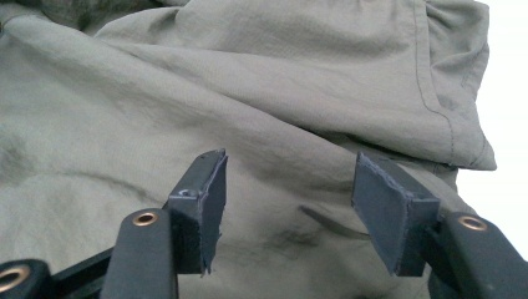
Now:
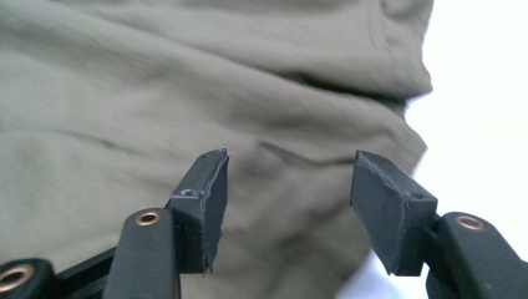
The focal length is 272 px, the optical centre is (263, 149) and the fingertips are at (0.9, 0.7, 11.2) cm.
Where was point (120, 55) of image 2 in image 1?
[158, 101]
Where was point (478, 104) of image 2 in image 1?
out of view
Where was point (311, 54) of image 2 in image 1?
[357, 111]
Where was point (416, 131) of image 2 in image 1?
[468, 204]
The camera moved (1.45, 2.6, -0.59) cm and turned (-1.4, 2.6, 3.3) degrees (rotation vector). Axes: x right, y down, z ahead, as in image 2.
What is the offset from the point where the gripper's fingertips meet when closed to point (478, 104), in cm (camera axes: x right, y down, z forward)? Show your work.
In image 1: out of view, so can't triangulate
Estimated depth ≈ 15.1 cm
Right of the camera ≈ 12.1 cm
Down from the camera ≈ -2.6 cm
From the fingertips = (right, down, depth) - fingertips = (12.1, -2.6, 15.1) - (0.9, 0.7, 11.2) = (11.2, -3.3, 3.9) cm
Is that point where the fingertips would close? no
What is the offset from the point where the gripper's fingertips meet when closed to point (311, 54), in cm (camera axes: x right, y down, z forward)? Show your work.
In image 1: (357, 111)
Lens distortion: small
Without the rotation = (357, 111) rotated by (1.4, -2.6, -3.3) degrees = (341, 100)
Disparity in y = 100 - 54 = 46 px
Pixels from centre = 100 - 149 = -49 px
Depth = (focal length * move down - pixels from centre * move ahead) / disparity = (272 * 2.6 - (-49) * (-0.59)) / 46 = (707.2 - 28.91) / 46 = 678.29 / 46 = 14.7 cm
Right of the camera = (x - centre x) * depth / focal length = (311 - 263) * 14.7 / 272 = 2.6 cm
Down from the camera = (y - centre y) * depth / focal length = (54 - 149) * 14.7 / 272 = -5.1 cm
From the fingertips = (right, down, depth) - fingertips = (2.6, -5.1, 14.7) - (0.9, 0.7, 11.2) = (1.7, -5.8, 3.5) cm
Is that point where the fingertips would close? no
